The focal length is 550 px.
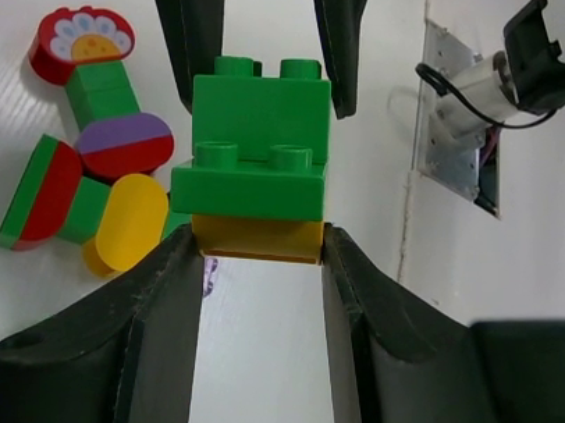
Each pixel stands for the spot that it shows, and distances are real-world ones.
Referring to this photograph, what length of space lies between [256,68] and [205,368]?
0.277m

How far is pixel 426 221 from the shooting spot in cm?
52.6

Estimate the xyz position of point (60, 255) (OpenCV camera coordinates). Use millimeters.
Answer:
(-135, 26, 335)

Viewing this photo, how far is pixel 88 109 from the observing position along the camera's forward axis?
1.118 ft

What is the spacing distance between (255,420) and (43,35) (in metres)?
0.287

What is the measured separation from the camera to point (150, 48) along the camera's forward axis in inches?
16.01

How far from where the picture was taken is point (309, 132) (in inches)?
4.82

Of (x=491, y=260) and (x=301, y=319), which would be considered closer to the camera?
(x=301, y=319)

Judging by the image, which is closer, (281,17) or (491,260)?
(281,17)

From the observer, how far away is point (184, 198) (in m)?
0.114

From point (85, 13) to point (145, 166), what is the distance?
0.110 m

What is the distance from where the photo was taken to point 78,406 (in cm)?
6.1

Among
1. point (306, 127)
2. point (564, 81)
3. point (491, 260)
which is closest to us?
point (306, 127)

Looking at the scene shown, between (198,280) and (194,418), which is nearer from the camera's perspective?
(198,280)

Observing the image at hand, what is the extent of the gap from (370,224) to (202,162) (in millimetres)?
386

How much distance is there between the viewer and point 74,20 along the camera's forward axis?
0.343 meters

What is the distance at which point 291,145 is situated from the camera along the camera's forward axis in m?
0.123

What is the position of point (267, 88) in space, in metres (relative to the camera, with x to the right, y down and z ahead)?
(-0.003, -0.028, 0.122)

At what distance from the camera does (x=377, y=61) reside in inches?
21.77

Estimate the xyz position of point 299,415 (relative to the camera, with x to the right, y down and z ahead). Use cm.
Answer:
(1.2, 14.5, 40.1)

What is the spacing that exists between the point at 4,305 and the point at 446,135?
1.458ft

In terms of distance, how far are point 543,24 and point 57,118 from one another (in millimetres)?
396

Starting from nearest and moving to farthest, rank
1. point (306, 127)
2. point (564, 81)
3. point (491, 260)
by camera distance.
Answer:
point (306, 127), point (564, 81), point (491, 260)
